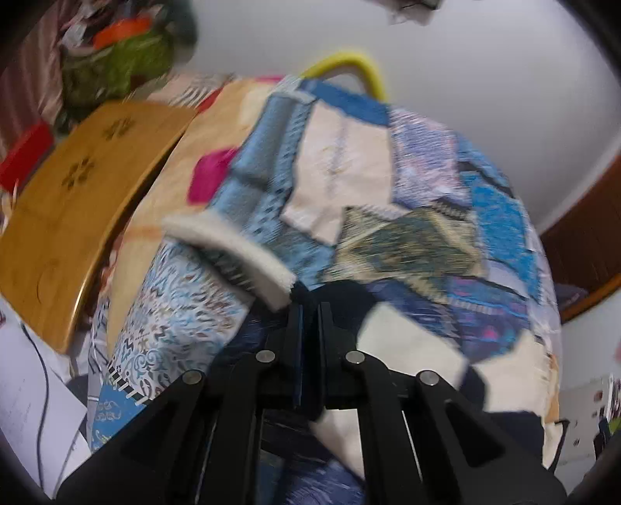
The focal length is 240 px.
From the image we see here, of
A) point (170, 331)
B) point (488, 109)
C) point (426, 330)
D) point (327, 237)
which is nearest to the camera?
point (170, 331)

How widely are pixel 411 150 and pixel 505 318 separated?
340mm

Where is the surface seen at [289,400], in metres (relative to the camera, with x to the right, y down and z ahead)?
(-0.007, 0.047, 0.064)

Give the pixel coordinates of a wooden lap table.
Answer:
(78,202)

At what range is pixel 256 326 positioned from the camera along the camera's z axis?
196 millimetres

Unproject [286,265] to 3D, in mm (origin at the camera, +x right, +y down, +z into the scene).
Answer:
(-28, 17, 271)

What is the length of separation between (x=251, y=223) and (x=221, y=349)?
0.496 ft

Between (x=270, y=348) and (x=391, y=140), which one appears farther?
(x=391, y=140)

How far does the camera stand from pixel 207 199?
0.271 metres

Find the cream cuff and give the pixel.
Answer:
[233, 248]

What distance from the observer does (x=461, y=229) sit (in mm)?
331

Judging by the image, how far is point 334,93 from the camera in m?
0.456

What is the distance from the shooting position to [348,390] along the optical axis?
0.066 metres

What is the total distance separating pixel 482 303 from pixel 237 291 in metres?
0.294

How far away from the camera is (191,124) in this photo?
1.172 ft

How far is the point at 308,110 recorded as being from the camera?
0.375 metres

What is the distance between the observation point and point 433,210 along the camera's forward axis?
1.133 ft

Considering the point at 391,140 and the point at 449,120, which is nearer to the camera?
the point at 391,140

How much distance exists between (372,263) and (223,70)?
4.362ft
